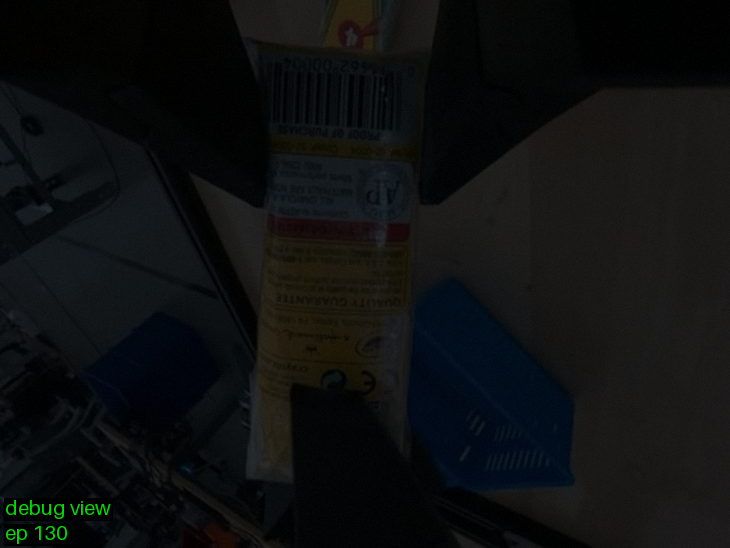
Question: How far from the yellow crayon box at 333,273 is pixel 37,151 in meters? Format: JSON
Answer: {"value_m": 3.38}

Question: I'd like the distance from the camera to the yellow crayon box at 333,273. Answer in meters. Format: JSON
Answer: {"value_m": 0.10}

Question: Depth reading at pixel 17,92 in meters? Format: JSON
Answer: {"value_m": 2.52}

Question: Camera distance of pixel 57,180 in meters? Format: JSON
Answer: {"value_m": 2.95}

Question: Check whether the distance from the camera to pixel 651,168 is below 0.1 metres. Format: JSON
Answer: {"value": false}

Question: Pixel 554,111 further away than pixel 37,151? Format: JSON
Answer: {"value": false}

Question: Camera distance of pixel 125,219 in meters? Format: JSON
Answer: {"value_m": 2.79}

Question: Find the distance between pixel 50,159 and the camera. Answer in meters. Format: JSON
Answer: {"value_m": 2.83}

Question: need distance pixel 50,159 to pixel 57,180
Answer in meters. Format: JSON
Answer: {"value_m": 0.16}

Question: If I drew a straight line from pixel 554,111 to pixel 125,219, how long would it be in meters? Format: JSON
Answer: {"value_m": 3.05}

